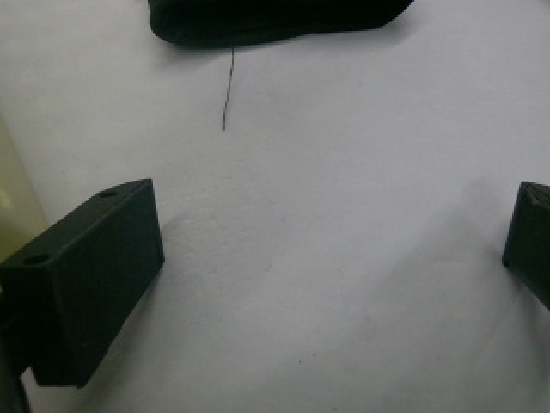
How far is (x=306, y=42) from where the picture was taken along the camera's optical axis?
0.428 feet

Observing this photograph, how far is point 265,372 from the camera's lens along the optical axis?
0.087 metres

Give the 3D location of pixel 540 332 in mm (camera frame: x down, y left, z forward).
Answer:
(31, -65, 85)

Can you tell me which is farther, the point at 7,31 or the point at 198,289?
the point at 7,31

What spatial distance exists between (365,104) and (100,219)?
84 millimetres

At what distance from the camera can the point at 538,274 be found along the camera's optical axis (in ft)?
0.240

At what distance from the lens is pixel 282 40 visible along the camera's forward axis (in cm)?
13.1

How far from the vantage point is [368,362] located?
0.086 m

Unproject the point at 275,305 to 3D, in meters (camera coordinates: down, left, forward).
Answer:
(0.025, 0.000, 0.093)

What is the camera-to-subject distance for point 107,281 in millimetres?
72

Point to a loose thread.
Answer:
[229,88]

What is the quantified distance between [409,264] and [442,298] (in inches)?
0.46

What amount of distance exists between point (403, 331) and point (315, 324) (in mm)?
21

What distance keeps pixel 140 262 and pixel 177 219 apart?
2.5 centimetres

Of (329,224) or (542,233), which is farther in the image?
(329,224)

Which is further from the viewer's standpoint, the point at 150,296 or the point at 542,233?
the point at 150,296

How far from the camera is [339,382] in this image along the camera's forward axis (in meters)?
0.085

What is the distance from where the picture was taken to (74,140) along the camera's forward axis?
0.390 ft
